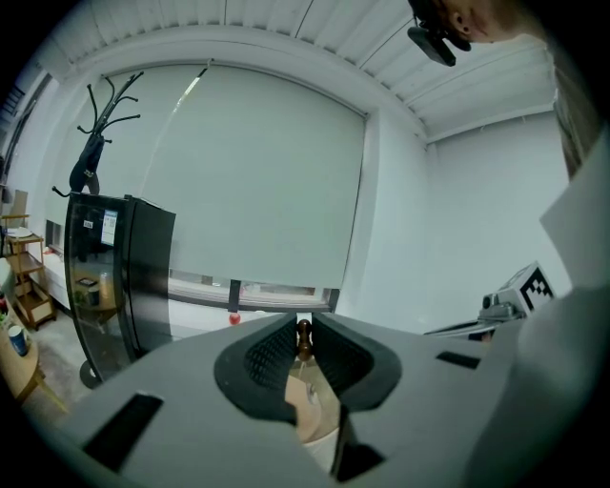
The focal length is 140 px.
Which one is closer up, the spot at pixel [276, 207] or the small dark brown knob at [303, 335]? The small dark brown knob at [303, 335]
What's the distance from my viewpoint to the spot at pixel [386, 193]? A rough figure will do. About 114 centimeters
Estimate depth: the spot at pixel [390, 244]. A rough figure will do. About 118 centimeters
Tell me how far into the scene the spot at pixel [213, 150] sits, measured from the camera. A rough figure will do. About 82 centimeters
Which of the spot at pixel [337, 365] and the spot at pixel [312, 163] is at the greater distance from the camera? The spot at pixel [312, 163]
